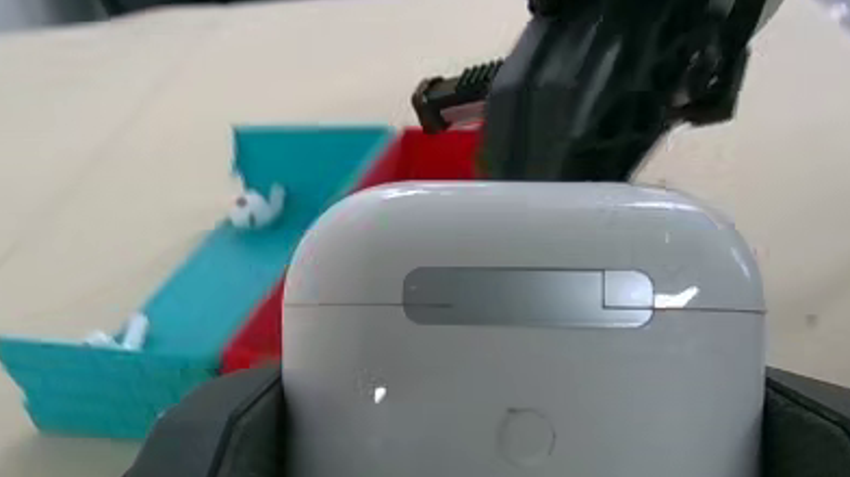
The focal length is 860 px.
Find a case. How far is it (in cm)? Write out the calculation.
Position in the image: (525, 389)
Edges: (283, 381), (762, 393)
Size in pixels = sqrt((762 - 283)**2 + (393 - 381)**2) = 479 px
Actual size ~ 5.2 cm
Depth = focal length * actual size / size in pixels = 860 * 5.2 / 479 = 9.3 cm
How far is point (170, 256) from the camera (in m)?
0.388
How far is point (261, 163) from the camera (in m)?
0.399
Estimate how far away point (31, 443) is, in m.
0.281
